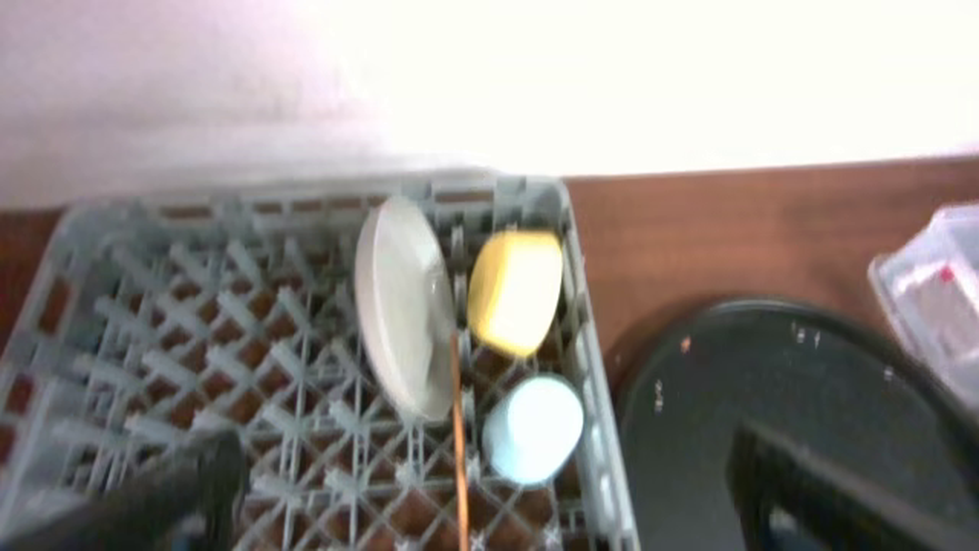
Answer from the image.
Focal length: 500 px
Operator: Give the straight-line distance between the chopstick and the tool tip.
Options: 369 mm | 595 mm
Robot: 369 mm
